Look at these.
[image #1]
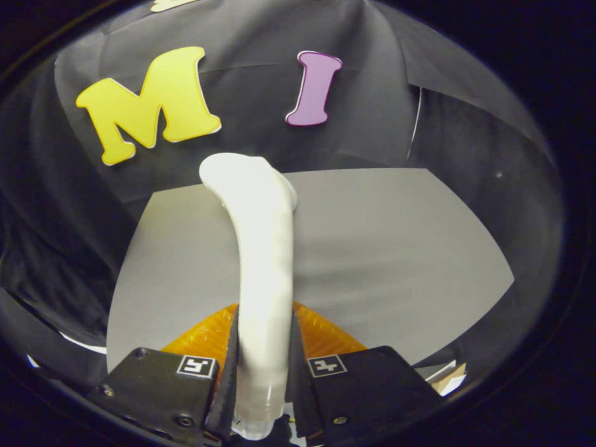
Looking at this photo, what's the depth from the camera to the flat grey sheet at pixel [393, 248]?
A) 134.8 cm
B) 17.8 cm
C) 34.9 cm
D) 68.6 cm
B)
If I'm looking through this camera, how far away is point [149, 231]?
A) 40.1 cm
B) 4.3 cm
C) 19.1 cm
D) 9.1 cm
C)
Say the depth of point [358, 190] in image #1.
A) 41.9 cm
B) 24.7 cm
B)
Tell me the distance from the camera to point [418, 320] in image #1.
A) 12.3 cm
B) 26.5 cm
A)
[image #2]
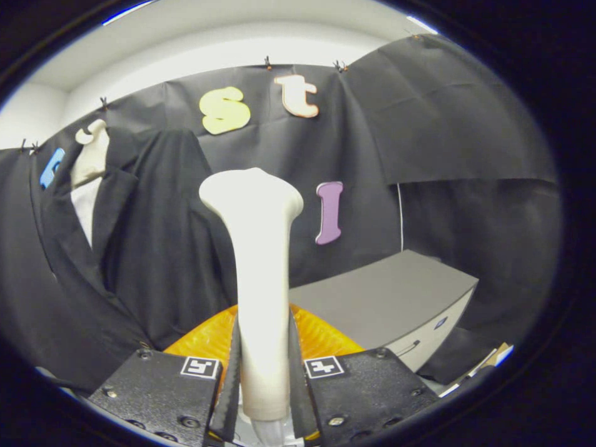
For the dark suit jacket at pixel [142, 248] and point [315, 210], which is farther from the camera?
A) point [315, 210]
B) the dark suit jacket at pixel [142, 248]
A)
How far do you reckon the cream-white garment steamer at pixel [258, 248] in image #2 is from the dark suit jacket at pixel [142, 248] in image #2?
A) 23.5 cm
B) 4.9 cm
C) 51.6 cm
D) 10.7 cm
A)
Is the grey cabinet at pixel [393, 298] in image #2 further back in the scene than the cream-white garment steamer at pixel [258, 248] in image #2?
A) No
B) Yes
B)
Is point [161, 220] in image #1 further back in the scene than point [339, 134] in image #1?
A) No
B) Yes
A)
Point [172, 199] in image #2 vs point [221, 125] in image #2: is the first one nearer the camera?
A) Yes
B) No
A)
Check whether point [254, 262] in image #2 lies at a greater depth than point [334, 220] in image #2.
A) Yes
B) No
B)
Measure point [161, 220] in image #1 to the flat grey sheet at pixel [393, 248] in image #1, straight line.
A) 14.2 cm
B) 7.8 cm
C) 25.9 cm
C)
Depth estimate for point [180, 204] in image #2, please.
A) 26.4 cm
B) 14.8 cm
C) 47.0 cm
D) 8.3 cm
A)
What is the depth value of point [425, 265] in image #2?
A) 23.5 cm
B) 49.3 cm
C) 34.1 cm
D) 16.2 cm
B)
